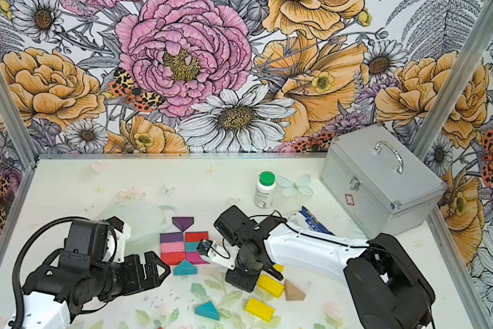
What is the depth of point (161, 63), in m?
1.040
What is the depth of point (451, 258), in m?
1.053
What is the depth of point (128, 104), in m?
1.133
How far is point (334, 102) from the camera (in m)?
1.130
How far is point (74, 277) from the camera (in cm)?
57.5
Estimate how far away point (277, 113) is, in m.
1.155
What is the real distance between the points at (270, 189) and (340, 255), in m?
0.498
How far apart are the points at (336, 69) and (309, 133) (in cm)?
22.4
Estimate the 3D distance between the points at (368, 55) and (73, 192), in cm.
87.2
